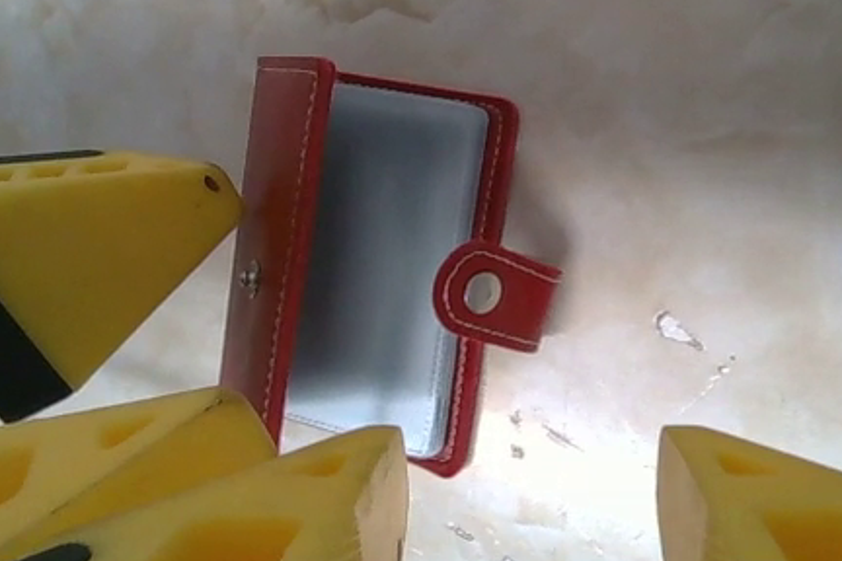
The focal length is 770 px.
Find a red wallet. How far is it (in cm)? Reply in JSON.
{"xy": [377, 281], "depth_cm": 21.4}
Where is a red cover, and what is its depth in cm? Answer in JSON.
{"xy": [295, 86], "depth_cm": 16.6}
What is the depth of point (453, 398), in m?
0.21
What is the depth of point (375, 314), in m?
0.21
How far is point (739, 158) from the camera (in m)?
0.18
